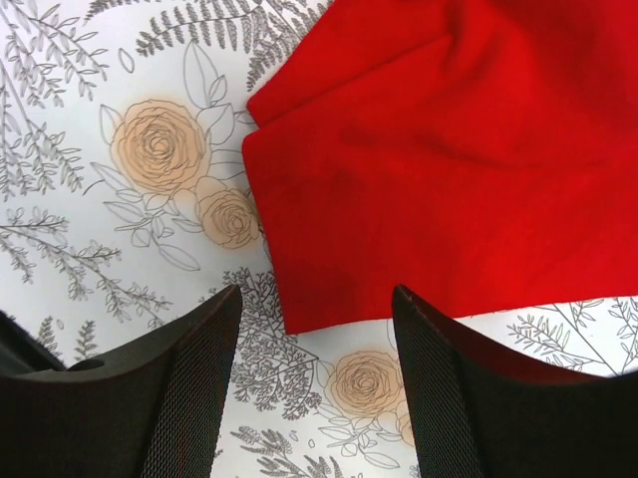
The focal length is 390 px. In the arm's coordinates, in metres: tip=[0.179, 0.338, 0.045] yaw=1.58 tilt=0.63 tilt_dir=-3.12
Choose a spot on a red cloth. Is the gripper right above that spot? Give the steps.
Red cloth: pixel (442, 149)
Spot straight below the gripper: (317, 270)
Gap right in the picture ≈ 0.051 m
Gap up in the picture ≈ 0.054 m
Picture right, in the arm's axes = (cos(yaw), sin(yaw)) = (cos(1.58), sin(1.58)) = (-0.009, 1.000)
Picture up, in the arm's axes = (-sin(yaw), cos(yaw)) = (-1.000, -0.009)
Move = gap right · picture right + gap up · picture up = 0.051 · (-0.009, 1.000) + 0.054 · (-1.000, -0.009) = (-0.054, 0.051) m
Target = tip + move = (0.179, 0.338) + (-0.054, 0.051) = (0.125, 0.389) m
Length of the move = √((-0.054)² + 0.051²) = 0.074 m
Lined up (within 0.02 m)? 0.074 ≥ 0.02, so no
